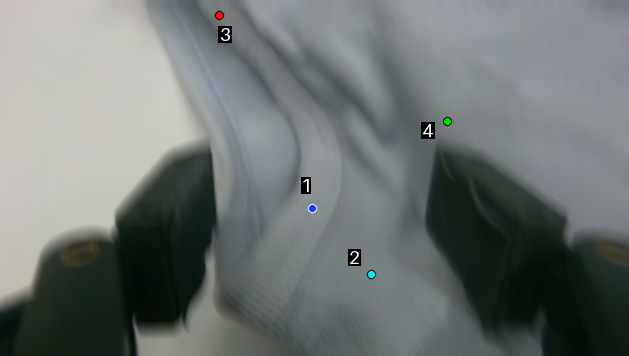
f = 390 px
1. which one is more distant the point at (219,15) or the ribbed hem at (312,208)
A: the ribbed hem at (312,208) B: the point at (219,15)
B
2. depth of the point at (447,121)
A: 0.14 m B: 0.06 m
A
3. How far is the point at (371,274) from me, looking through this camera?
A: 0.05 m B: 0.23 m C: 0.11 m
C
